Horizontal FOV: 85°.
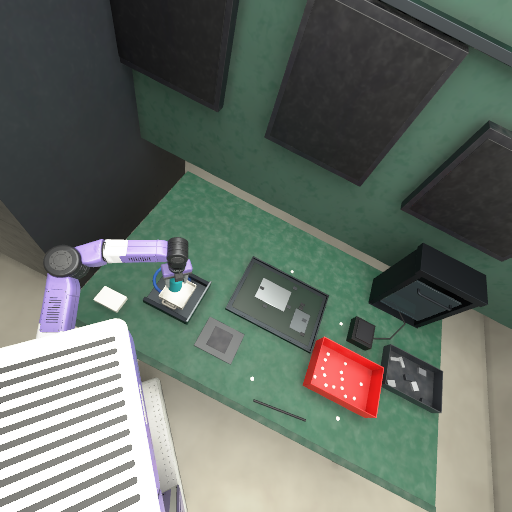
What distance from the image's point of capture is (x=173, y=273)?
104.4cm

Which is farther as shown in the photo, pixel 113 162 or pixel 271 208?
pixel 271 208

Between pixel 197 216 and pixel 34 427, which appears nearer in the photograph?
pixel 34 427

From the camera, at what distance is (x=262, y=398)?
1.28 meters

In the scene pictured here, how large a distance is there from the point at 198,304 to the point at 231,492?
51.18 inches

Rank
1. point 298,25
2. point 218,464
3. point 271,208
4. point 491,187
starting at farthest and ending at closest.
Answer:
point 271,208
point 218,464
point 491,187
point 298,25

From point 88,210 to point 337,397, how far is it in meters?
1.77

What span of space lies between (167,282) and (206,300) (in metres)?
0.36

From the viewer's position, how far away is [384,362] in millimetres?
1481

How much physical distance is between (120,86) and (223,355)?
4.953 ft

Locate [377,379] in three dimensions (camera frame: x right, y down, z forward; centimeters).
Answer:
(61.1, 62.1, 139.2)

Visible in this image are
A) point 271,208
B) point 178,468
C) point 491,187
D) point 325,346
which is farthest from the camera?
point 271,208

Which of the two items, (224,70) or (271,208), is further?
(271,208)

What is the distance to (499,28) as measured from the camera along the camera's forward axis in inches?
34.21

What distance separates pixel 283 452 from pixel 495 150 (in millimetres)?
2079

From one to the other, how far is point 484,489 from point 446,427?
0.44 m

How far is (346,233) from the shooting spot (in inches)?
70.59

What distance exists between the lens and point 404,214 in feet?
4.97

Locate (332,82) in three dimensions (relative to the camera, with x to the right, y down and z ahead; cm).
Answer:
(30.2, -68.5, 109.2)

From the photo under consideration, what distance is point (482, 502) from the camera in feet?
6.76

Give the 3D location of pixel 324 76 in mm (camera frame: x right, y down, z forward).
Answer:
(269, -705, 1087)

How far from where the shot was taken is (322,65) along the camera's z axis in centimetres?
106.1

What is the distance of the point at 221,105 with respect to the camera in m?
1.40
